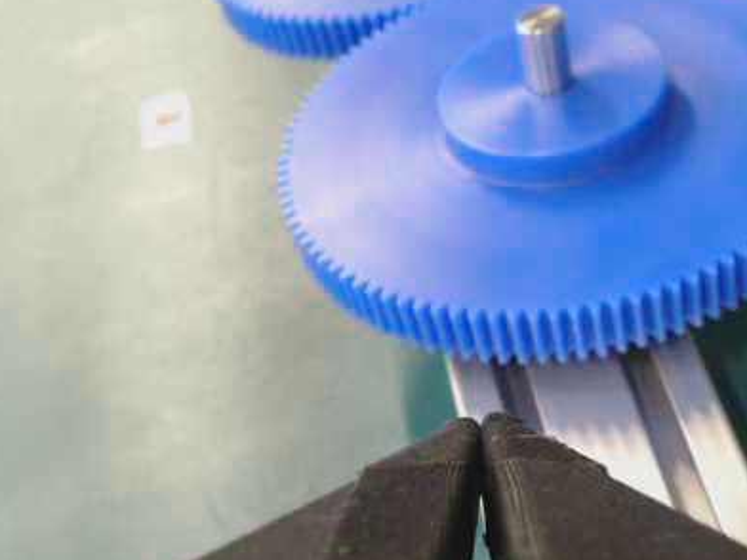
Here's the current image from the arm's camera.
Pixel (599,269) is 5.1 centimetres above the table.
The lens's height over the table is 24.3 centimetres.
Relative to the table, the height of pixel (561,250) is 5.1 centimetres.
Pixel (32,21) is 0.0 centimetres above the table.
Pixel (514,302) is 5.1 centimetres above the table.
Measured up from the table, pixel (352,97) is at 5.4 centimetres.
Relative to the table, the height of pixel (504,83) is 6.2 centimetres.
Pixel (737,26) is 5.2 centimetres above the table.
